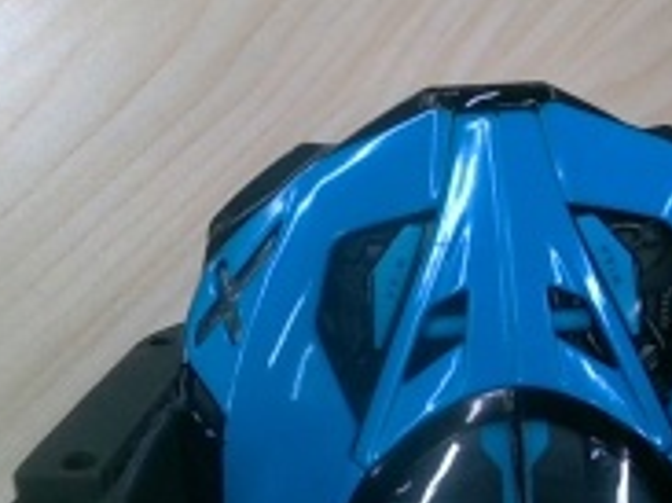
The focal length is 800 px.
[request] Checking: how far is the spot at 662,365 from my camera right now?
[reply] The camera is 6.9 cm from the spot at 662,365.
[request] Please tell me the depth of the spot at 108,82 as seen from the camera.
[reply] I'd say 21.1 cm.
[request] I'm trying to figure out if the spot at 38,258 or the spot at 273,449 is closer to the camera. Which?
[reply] The spot at 273,449 sits closer.
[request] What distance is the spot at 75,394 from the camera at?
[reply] 17.0 cm.
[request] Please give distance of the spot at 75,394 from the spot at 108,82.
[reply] They're about 8.3 cm apart.
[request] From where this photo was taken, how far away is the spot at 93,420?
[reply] 7.4 cm from the camera.
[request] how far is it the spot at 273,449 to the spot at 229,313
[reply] ~1.3 cm
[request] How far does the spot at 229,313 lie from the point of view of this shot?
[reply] Maybe 7.7 cm.
